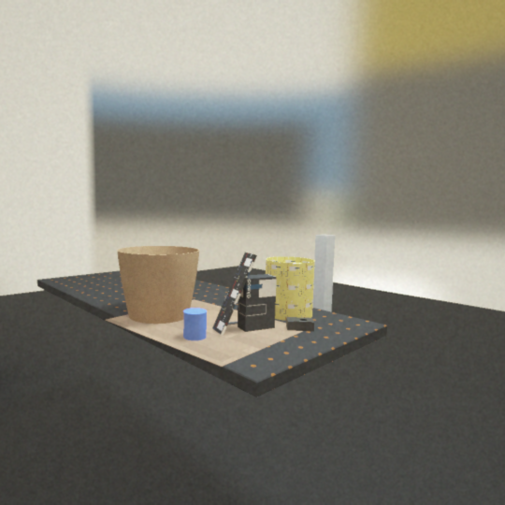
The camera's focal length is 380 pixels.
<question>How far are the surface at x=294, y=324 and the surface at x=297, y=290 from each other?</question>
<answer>111 millimetres</answer>
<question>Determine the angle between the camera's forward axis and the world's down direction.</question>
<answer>83 degrees</answer>
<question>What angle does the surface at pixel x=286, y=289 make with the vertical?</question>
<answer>0 degrees</answer>
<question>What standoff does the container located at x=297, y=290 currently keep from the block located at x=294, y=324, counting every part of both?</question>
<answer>50 millimetres</answer>
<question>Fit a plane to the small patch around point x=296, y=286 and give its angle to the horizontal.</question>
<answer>90 degrees</answer>
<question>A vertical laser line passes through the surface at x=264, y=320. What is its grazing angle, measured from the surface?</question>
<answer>0 degrees</answer>
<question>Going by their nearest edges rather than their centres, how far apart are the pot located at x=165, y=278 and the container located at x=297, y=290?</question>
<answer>189 millimetres</answer>
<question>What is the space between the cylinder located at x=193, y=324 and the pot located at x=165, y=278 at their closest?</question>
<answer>88 millimetres</answer>
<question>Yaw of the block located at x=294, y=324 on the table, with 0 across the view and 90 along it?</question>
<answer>1 degree</answer>
